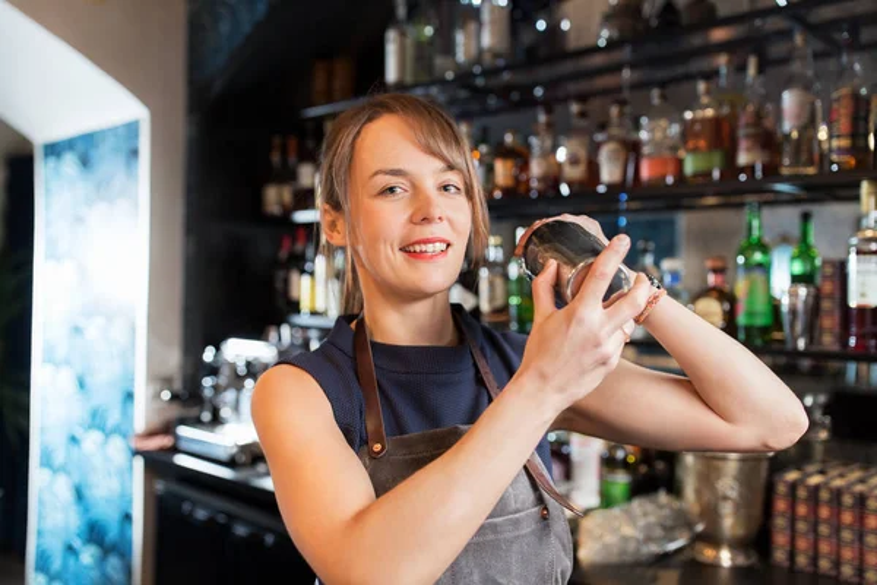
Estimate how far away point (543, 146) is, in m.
2.334
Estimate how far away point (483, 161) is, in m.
2.521
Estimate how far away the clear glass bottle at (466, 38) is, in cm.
255.1
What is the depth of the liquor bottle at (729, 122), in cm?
199.6
